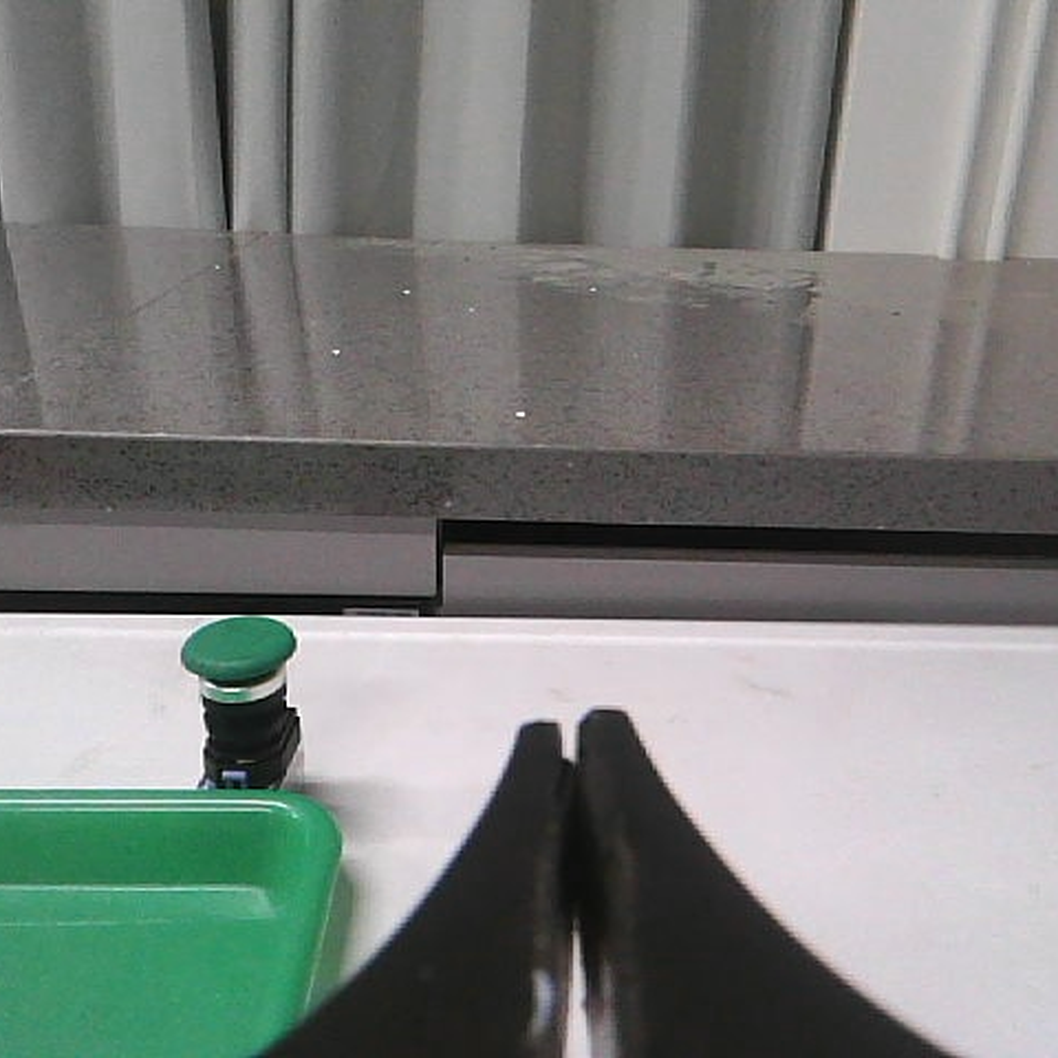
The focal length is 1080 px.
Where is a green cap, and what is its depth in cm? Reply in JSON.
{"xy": [239, 649], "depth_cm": 38.7}
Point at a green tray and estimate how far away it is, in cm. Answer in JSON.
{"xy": [124, 924], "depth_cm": 36.6}
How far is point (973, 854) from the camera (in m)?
0.415
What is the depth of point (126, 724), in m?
0.472
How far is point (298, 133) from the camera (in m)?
1.049
